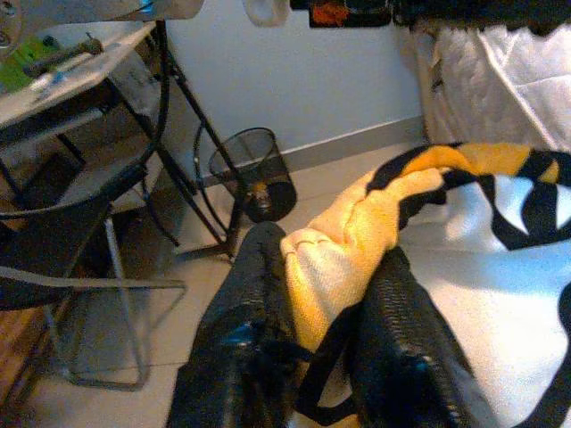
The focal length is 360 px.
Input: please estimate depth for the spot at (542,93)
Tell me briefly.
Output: I'd estimate 446mm.
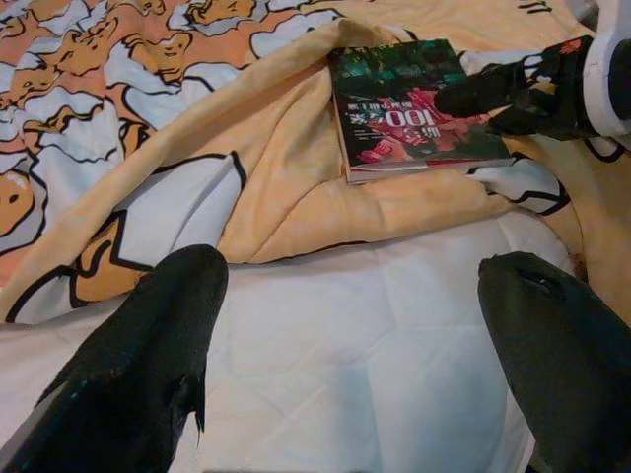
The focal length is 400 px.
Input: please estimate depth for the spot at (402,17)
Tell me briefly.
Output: I'd estimate 518mm.
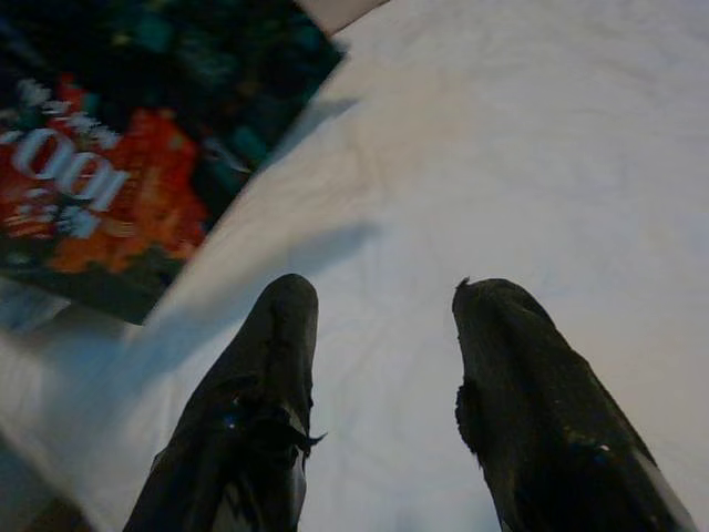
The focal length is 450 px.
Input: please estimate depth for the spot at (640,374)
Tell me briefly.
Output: I'd estimate 233mm.
